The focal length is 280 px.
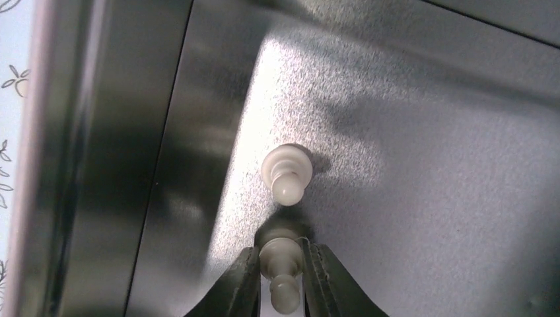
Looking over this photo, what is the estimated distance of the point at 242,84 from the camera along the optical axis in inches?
3.41

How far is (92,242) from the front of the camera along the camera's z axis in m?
0.10

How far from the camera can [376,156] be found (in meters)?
0.09

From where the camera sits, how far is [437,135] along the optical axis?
0.298 feet

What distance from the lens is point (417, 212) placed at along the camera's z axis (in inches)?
3.81

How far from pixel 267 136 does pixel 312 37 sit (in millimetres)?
32

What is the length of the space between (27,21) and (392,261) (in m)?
0.14

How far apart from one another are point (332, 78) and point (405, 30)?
25mm

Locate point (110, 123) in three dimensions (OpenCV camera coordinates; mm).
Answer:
(-54, -12, 89)

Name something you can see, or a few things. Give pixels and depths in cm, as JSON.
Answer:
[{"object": "metal tray", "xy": [100, 166], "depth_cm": 9.1}, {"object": "cream-white pawn", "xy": [282, 278], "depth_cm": 8.3}]

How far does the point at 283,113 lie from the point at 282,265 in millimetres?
47

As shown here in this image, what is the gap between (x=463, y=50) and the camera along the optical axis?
8.5 cm

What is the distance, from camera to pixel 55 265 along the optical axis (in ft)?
0.32

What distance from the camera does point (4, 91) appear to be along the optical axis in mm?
91

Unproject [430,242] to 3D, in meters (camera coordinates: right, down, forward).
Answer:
(0.053, 0.029, 0.099)
